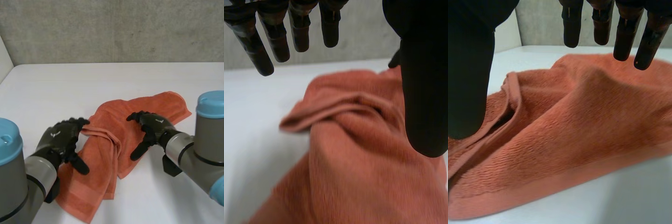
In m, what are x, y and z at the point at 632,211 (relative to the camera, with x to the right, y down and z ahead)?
(0.062, 0.086, 0.157)

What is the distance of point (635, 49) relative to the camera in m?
0.619

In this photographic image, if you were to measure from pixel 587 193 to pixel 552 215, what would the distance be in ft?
0.124

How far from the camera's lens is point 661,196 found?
16.4cm

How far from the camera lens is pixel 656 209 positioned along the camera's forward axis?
0.510 ft

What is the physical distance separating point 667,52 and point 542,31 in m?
0.533

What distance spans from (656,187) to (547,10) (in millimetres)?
795

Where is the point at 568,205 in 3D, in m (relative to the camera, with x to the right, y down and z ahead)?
(0.008, 0.086, 0.167)

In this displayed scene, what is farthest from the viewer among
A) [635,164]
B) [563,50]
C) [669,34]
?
[563,50]

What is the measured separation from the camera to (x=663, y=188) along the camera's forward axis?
0.558 feet

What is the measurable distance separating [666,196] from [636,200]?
0.028 metres

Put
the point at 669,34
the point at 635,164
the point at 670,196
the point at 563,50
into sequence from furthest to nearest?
the point at 563,50
the point at 669,34
the point at 635,164
the point at 670,196

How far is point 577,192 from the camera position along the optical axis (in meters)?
0.177

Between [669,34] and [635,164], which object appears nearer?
[635,164]

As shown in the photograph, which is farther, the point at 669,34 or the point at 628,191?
the point at 669,34

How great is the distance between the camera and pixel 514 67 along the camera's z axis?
586 mm

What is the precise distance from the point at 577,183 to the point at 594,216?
0.116ft

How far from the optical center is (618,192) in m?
0.173

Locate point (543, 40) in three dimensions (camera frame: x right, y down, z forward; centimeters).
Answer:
(-7.7, -33.4, 85.4)

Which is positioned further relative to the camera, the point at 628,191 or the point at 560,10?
the point at 560,10

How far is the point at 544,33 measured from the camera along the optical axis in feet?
2.734

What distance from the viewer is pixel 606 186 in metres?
0.179

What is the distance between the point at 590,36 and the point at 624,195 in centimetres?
66.3
